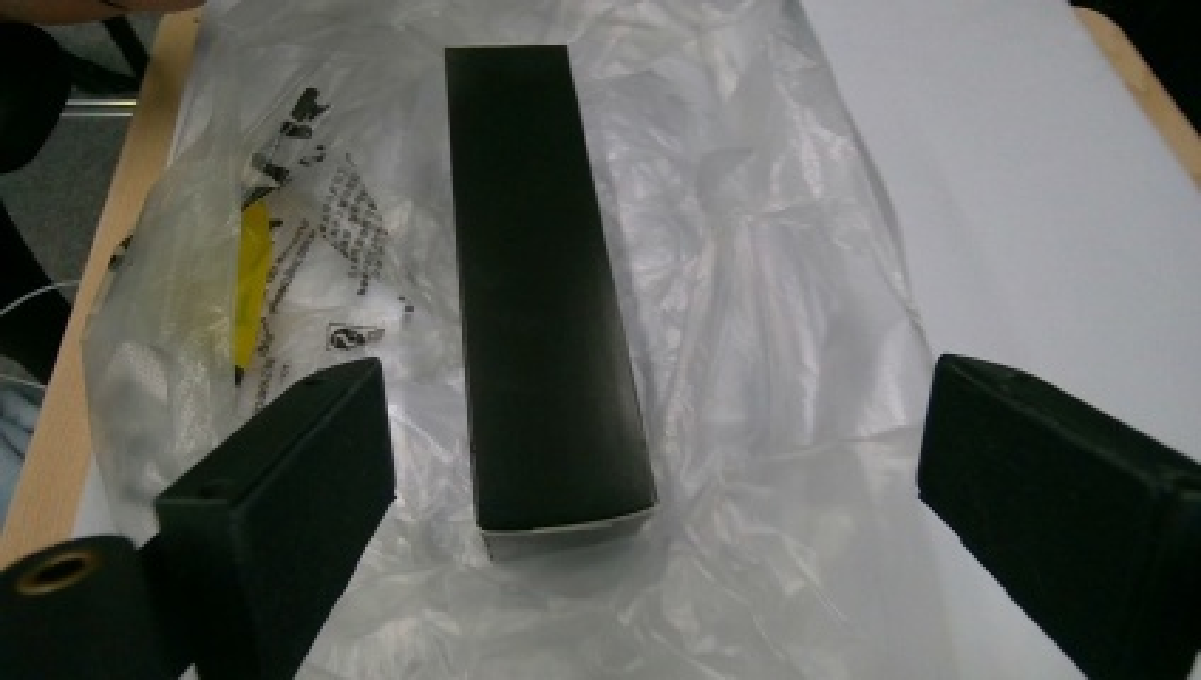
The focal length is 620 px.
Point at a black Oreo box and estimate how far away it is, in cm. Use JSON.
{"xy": [562, 460], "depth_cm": 16.5}
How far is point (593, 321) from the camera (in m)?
0.18
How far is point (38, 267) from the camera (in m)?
0.38
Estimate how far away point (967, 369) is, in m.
0.09
